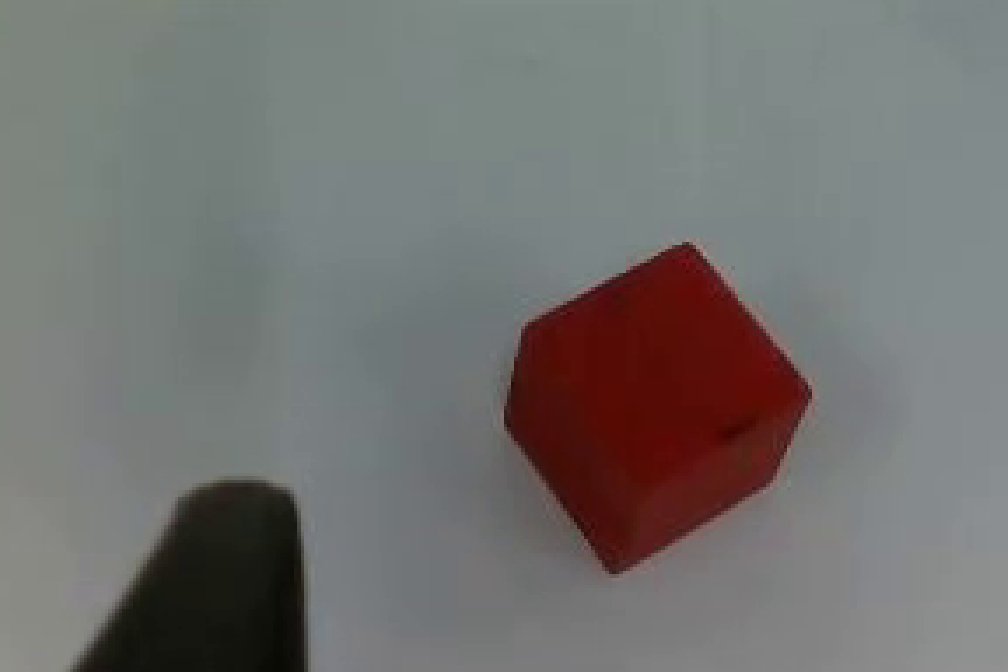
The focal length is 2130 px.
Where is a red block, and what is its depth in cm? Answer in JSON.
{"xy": [656, 404], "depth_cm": 49.9}
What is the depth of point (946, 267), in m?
0.592
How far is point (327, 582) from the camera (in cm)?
51.9
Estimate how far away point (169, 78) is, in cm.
61.8
